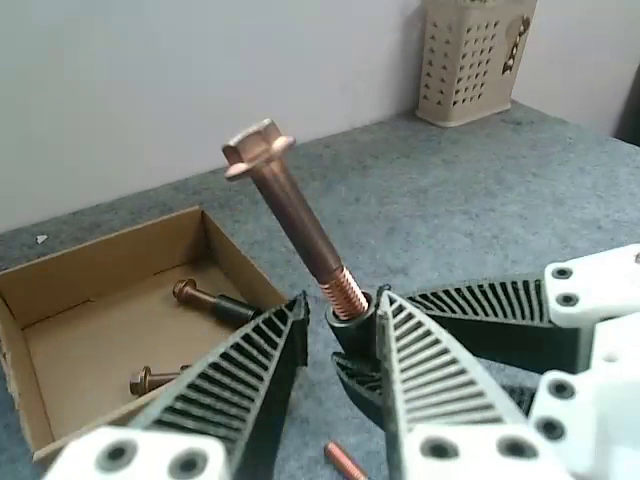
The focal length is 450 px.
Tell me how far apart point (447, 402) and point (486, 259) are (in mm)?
349

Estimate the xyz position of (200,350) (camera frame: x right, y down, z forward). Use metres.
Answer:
(-0.085, 0.078, 0.321)

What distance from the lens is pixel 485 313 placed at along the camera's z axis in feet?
0.487

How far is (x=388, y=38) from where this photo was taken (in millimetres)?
587

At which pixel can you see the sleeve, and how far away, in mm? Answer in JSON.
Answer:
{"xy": [350, 328], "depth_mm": 144}

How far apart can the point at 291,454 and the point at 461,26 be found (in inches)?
20.13

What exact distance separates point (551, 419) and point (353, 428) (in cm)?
19.8

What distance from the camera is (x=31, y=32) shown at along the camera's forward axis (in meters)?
0.362

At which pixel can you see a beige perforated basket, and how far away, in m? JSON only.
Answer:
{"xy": [470, 55], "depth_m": 0.586}

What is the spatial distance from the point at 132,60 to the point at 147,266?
0.643 feet

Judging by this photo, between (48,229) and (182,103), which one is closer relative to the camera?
(48,229)

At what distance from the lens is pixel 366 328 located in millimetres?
145

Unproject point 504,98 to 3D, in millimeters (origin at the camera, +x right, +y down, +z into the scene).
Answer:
(280, -215, 688)

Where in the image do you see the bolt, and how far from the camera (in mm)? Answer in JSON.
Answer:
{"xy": [288, 214], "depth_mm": 117}

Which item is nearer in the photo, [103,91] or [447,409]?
[447,409]

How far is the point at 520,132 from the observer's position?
2.094ft

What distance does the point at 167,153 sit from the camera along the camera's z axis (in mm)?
486

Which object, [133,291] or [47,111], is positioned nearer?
[133,291]

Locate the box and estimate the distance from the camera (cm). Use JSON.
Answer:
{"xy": [100, 250], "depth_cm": 33.8}

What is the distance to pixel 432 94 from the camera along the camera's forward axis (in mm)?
622

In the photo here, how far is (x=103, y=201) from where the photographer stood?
0.471m
